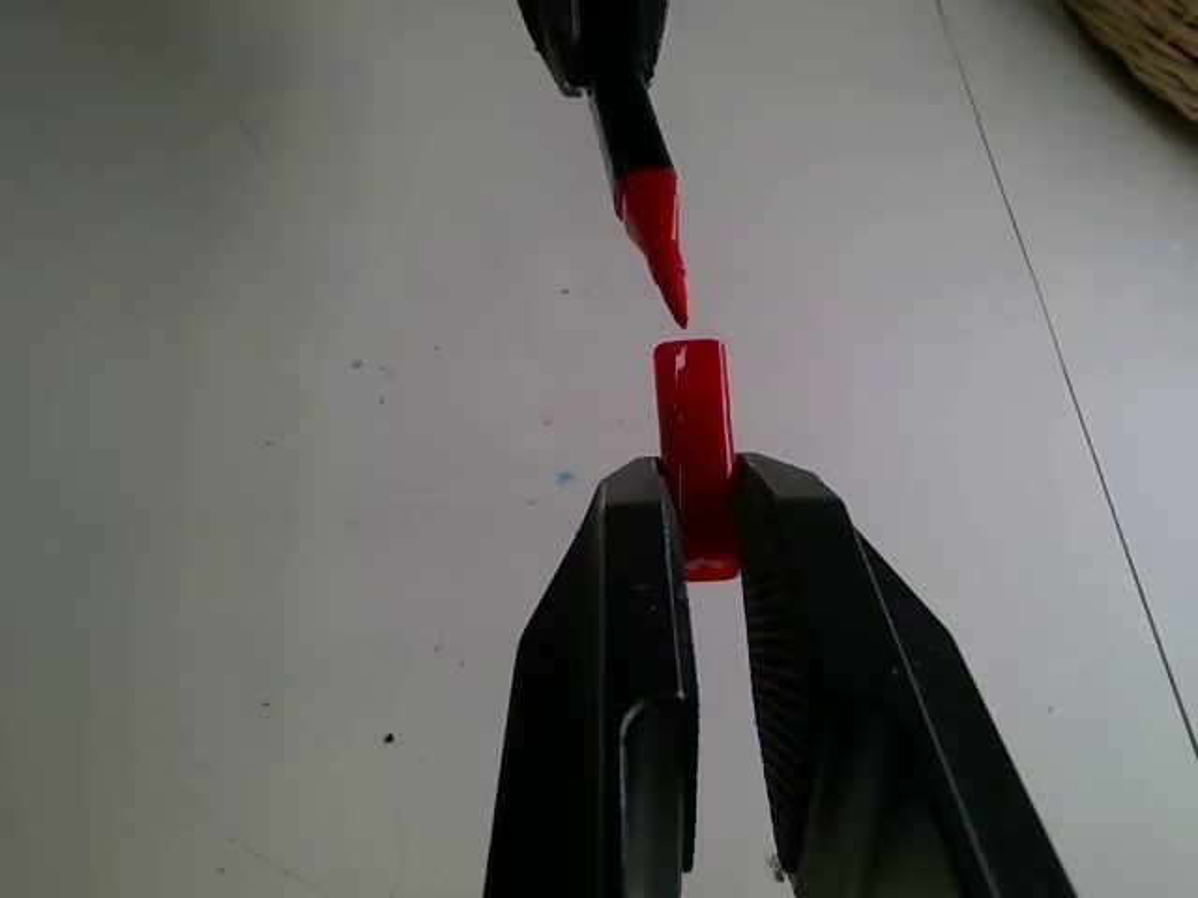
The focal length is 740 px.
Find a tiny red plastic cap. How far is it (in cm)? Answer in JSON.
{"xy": [687, 365], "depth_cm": 10.4}
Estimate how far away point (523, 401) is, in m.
0.22
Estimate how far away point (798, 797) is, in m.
0.07
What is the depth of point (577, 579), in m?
0.07
